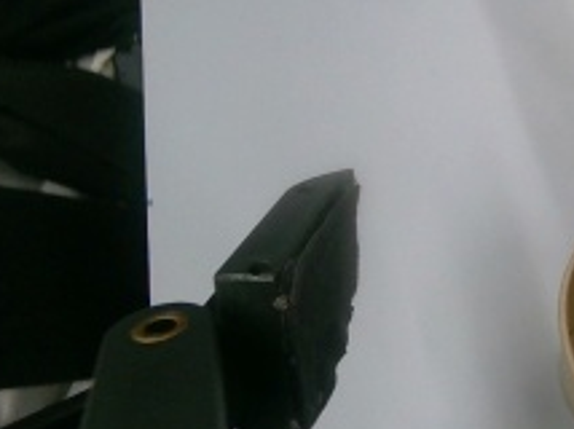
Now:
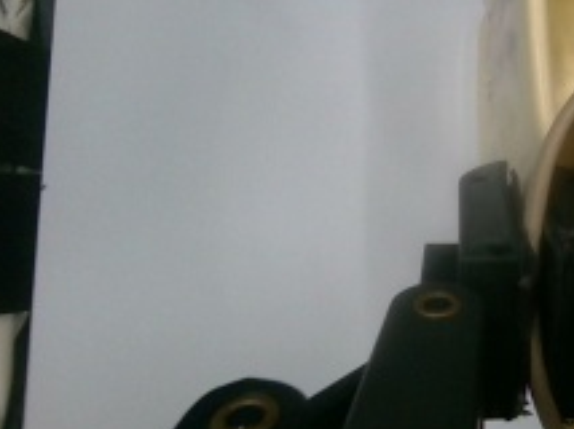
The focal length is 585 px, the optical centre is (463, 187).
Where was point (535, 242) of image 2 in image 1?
on the gripper
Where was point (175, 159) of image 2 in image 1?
[292, 141]
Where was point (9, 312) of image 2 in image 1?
hidden
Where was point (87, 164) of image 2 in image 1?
[194, 171]
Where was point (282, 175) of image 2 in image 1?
[419, 127]
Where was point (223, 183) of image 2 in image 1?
[353, 152]
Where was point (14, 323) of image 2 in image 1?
hidden
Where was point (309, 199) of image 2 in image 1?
[458, 144]
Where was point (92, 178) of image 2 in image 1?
[202, 184]
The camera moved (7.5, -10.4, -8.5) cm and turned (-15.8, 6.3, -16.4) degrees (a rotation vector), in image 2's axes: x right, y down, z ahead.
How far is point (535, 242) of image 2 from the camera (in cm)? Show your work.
In image 1: it moves with the camera, so can't triangulate
Depth: about 8.8 cm
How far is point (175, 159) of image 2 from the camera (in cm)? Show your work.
In image 1: (292, 141)
Lens distortion: small
Without the rotation = (292, 141) rotated by (15.8, -6.3, 16.4) degrees = (251, -96)
Disparity in y = -96 - 159 = -255 px
Pixels from centre = -96 - 187 = -283 px
Depth = (focal length * move down - pixels from centre * move ahead) / disparity = (585 * (-10.4) - (-283) * (-8.5)) / (-255) = (-6084 - 2405.5) / (-255) = -8489.5 / (-255) = 33.3 cm
